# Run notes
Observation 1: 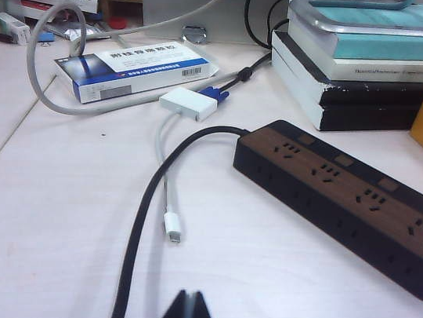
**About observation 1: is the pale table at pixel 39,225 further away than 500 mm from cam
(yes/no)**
no

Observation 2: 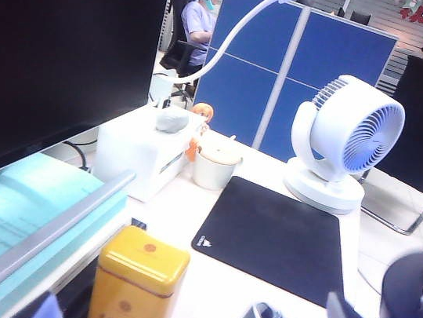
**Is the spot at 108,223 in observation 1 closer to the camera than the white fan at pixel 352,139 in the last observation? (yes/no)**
yes

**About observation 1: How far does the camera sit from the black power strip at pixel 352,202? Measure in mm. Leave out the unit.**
274

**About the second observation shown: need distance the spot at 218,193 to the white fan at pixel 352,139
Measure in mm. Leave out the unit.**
316

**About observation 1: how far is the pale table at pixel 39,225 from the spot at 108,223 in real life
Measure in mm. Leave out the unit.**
51

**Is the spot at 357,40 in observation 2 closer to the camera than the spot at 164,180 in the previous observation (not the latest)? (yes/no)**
no

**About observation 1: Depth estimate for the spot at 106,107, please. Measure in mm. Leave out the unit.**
428

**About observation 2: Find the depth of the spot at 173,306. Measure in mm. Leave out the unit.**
395

